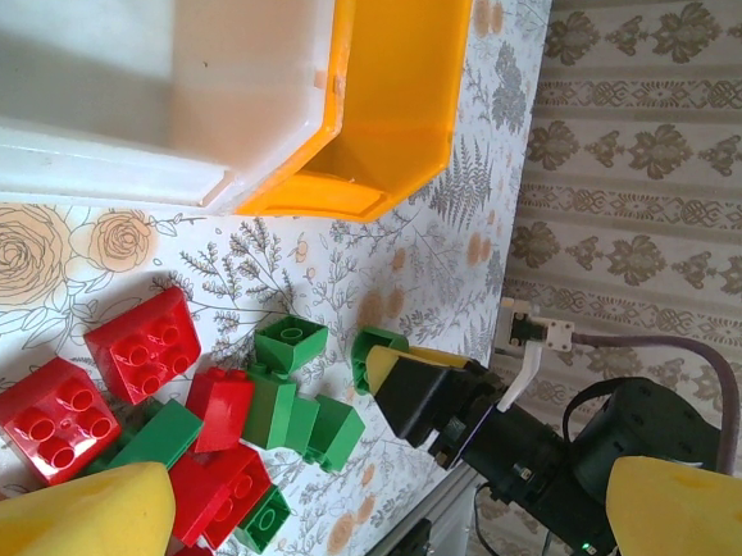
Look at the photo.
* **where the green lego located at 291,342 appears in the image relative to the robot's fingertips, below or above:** Above.
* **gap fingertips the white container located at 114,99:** 18.9 cm.
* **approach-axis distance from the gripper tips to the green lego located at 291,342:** 18.4 cm.
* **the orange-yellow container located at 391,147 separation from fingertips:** 23.9 cm.
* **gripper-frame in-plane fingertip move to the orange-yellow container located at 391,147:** Right by 0.3 cm, up by 2.3 cm.
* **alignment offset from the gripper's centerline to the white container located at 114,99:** Left by 10.9 cm, up by 5.8 cm.
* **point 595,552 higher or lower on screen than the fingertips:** Lower.
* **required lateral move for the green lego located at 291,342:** Left.
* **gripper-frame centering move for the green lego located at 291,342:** Left by 5.6 cm, down by 8.0 cm.
